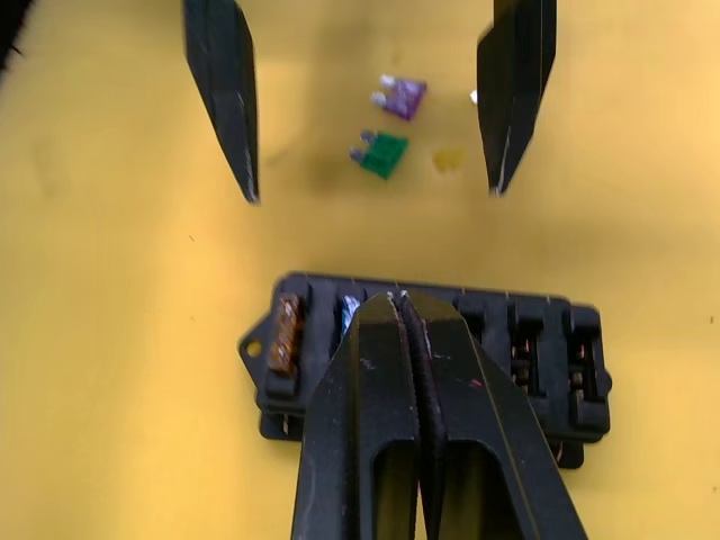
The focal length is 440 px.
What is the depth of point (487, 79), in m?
0.135
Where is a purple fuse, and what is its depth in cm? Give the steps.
Pixel: (406, 92)
Opposite edges: (381, 85), (419, 103)
Size in pixels = sqrt((419 - 381)**2 + (103 - 85)**2) = 42 px
Real size ~ 1.8 cm
Distance = focal length * real size / size in pixels = 440 * 1.8 / 42 = 18.9 cm
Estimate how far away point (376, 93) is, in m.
0.174
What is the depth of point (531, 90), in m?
0.120
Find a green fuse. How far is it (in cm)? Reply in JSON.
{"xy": [386, 149], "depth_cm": 16.2}
